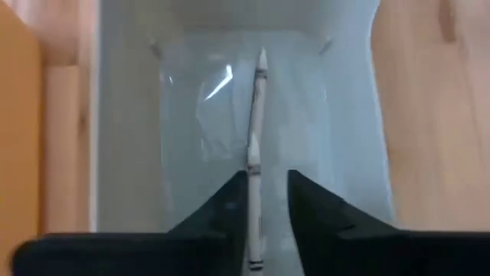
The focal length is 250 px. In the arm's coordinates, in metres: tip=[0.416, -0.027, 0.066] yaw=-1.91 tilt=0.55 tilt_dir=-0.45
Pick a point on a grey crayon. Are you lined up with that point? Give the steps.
Grey crayon: at (256, 130)
Where the gripper would land: (255, 186)
Offset right in the picture ≈ 0.001 m
Offset up in the picture ≈ 0.039 m
Picture right, in the arm's axes = (cos(yaw), sin(yaw)) = (cos(-1.91), sin(-1.91)) = (-0.333, -0.943)
Picture up, in the arm's axes = (-sin(yaw), cos(yaw)) = (0.943, -0.333)
Move = offset right * picture right + offset up * picture up = 0.001 * (-0.333, -0.943) + 0.039 * (0.943, -0.333) = (0.036, -0.014) m
Goal = tip + move = (0.416, -0.027) + (0.036, -0.014) = (0.452, -0.041) m
Distance to move = sqrt(0.036^2 + (-0.014)^2) = 0.039 m
Lined up (within 0.02 m)? 0.039 >= 0.02, so no
